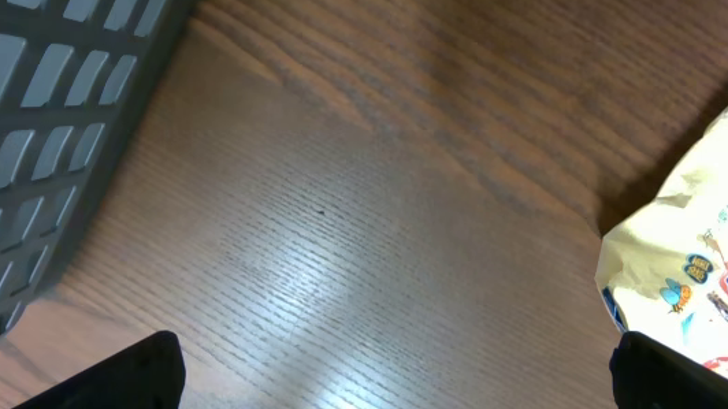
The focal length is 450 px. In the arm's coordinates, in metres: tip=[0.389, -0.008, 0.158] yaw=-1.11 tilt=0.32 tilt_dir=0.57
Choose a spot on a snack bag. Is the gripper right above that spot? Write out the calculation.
Snack bag: pixel (713, 263)
Where the gripper would land: (402, 221)
Offset right in the picture ≈ 0.159 m
Offset up in the picture ≈ -0.013 m
Picture right, in the arm's axes = (cos(yaw), sin(yaw)) = (cos(-1.11), sin(-1.11)) = (0.445, -0.896)
Picture up, in the arm's axes = (-sin(yaw), cos(yaw)) = (0.896, 0.445)
Move = offset right * picture right + offset up * picture up = 0.159 * (0.445, -0.896) + (-0.013) * (0.896, 0.445) = (0.059, -0.148) m
Target = tip + move = (0.389, -0.008) + (0.059, -0.148) = (0.448, -0.156) m
Distance to move = sqrt(0.059^2 + (-0.148)^2) = 0.159 m
Lined up (within 0.02 m)? 0.159 >= 0.02, so no
